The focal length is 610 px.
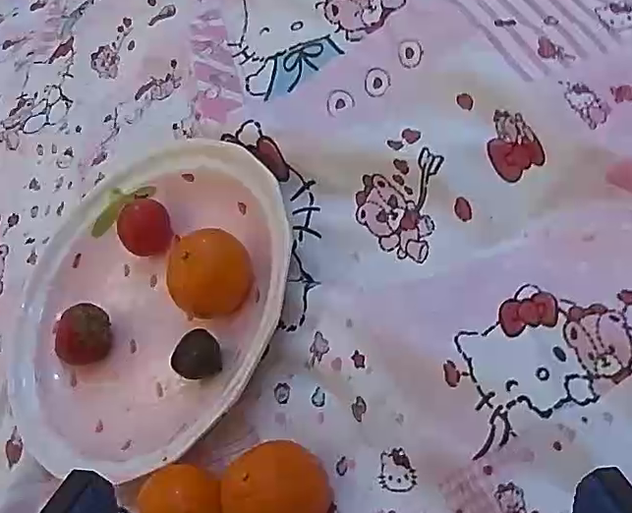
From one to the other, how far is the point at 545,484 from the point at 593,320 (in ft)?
0.188

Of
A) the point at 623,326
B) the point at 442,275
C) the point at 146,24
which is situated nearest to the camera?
the point at 623,326

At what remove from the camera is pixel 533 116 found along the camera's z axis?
9.43 inches

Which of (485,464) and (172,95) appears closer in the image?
(485,464)

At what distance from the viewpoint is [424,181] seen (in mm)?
265

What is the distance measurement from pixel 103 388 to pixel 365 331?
0.553ft

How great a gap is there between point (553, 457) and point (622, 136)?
0.416 ft

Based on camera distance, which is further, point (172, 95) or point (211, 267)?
point (172, 95)

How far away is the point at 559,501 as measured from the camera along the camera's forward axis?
0.550 ft

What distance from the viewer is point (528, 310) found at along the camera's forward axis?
0.206m

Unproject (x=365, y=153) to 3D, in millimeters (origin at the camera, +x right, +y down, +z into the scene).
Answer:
(23, -48, 282)

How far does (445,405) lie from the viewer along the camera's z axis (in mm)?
204

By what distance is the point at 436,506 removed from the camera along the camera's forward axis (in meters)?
0.195

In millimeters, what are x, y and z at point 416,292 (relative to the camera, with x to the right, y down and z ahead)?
(40, 14, 242)

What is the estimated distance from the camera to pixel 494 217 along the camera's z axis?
243 mm

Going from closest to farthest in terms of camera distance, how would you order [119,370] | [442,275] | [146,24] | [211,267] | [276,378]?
1. [442,275]
2. [276,378]
3. [211,267]
4. [119,370]
5. [146,24]

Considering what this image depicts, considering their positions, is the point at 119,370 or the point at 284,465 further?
the point at 119,370

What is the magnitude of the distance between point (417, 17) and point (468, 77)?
0.198 ft

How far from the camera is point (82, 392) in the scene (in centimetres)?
32.7

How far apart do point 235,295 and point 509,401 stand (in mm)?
147

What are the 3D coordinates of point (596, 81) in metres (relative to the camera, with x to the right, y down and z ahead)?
(0.116, -0.076, 0.228)

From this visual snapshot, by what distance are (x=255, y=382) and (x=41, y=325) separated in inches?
6.64

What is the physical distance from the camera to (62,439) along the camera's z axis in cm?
30.0
